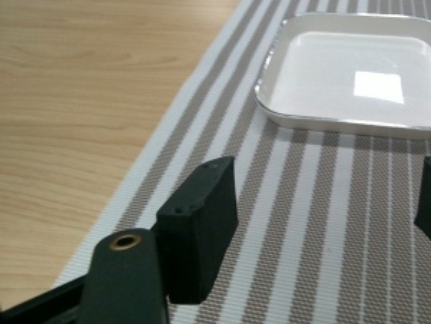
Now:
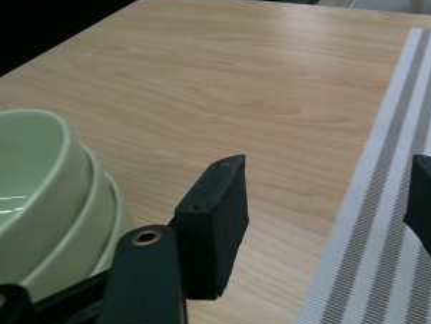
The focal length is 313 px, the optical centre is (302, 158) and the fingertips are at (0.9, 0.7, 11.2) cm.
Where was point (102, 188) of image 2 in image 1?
out of view
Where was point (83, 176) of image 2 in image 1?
out of view
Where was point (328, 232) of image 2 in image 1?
[136, 157]
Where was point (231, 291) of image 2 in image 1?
[20, 224]
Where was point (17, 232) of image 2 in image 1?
out of view
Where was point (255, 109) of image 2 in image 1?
[82, 60]
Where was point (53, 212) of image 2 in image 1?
out of view
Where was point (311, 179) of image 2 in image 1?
[128, 114]
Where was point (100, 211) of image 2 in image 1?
out of view
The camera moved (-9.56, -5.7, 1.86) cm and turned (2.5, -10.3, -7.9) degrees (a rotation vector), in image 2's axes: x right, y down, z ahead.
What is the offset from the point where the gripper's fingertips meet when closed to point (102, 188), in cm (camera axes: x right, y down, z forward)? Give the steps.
Match in image 1: out of view, so can't triangulate
Estimated depth ~ 16.2 cm
Right of the camera ~ -10.5 cm
Down from the camera ~ 1.6 cm
From the fingertips = (right, down, depth) - fingertips = (-10.5, 1.6, 16.2) - (0.9, 0.7, 11.2) = (-11.4, 0.9, 5.0) cm
Between the fingers? no
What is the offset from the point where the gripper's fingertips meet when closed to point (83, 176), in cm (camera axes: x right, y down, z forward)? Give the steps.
Match in image 1: out of view, so can't triangulate
Estimated depth ~ 15.3 cm
Right of the camera = (x - centre x) * depth / focal length = (83 - 302) * 15.3 / 313 = -10.7 cm
Down from the camera = (y - centre y) * depth / focal length = (176 - 158) * 15.3 / 313 = 0.9 cm
From the fingertips = (right, down, depth) - fingertips = (-10.7, 0.9, 15.3) - (0.9, 0.7, 11.2) = (-11.6, 0.2, 4.1) cm
Between the fingers? no
